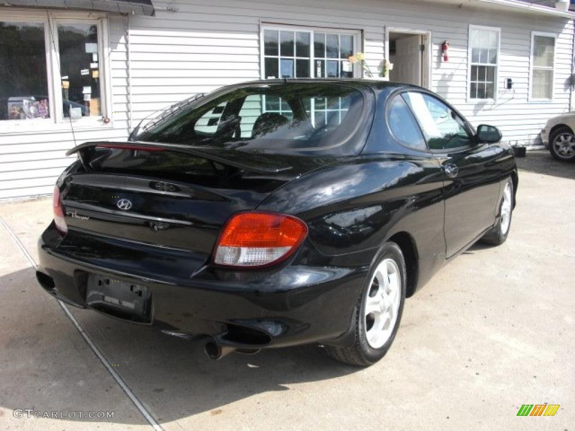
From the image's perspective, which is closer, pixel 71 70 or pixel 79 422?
pixel 79 422

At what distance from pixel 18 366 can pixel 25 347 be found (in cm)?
25

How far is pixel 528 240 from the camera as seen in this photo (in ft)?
18.9

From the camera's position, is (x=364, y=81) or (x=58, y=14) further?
(x=58, y=14)

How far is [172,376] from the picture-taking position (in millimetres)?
2969

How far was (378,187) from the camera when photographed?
2947 mm

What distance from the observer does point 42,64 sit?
753 cm

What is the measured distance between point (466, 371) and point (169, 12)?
23.5 feet

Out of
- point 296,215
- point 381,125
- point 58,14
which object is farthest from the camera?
point 58,14

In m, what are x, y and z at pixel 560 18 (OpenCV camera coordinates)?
(6.96, -5.03, 14.21)

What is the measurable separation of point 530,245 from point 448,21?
7.96 m

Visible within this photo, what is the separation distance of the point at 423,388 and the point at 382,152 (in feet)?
4.21

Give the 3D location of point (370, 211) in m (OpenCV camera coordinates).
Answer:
(0.43, -0.02, 2.85)

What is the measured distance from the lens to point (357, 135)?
3.03m

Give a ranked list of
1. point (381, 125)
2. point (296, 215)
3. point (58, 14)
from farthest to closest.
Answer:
point (58, 14)
point (381, 125)
point (296, 215)

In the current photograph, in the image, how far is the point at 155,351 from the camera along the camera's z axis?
325 cm

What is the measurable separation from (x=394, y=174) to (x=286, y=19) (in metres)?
7.26

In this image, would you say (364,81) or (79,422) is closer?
(79,422)

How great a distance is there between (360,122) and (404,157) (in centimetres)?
40

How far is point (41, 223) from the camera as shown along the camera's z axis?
249 inches

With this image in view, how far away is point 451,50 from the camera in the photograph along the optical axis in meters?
12.2

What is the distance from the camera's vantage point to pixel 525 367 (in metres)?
3.10

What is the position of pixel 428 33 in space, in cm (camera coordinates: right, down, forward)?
(298, -385, 1180)
